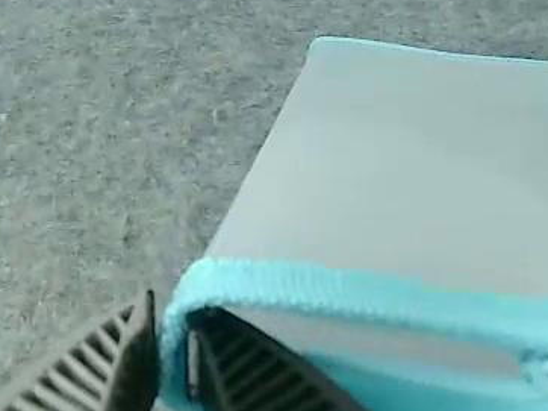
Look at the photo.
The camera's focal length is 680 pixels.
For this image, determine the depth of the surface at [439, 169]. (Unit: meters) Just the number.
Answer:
0.194
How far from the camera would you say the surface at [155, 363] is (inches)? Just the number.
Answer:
4.7
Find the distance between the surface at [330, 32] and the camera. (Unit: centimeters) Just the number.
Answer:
27.5
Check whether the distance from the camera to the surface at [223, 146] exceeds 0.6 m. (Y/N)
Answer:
N.
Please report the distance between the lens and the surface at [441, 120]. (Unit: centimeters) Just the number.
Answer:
20.9
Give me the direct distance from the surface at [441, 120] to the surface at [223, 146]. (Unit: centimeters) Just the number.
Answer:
8.4
